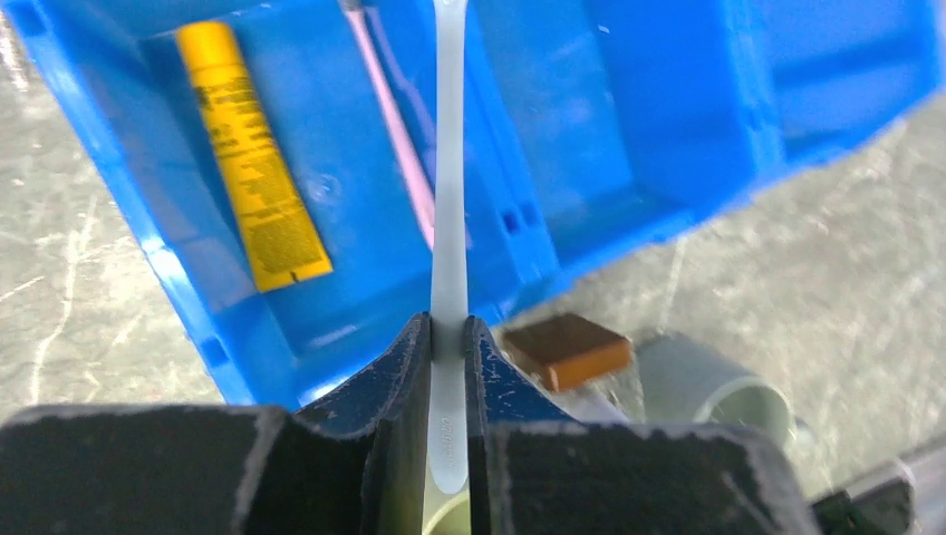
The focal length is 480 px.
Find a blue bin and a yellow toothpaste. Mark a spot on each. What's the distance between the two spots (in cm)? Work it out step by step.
Blue bin: at (604, 123), depth ≈ 35.7 cm
Yellow toothpaste: at (253, 188), depth ≈ 27.4 cm
Difference across the image ≈ 23.2 cm
Depth difference = 35.7 − 27.4 = 8.3 cm
Straight-line distance = √(difference across the image² + depth difference²) = √(23.2² + 8.3²) = 24.6 cm
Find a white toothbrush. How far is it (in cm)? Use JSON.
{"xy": [449, 167], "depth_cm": 12.4}
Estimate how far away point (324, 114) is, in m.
0.298
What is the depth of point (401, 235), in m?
0.323
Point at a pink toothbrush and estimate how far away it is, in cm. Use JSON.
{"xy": [399, 145], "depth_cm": 30.8}
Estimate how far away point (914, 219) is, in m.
0.475
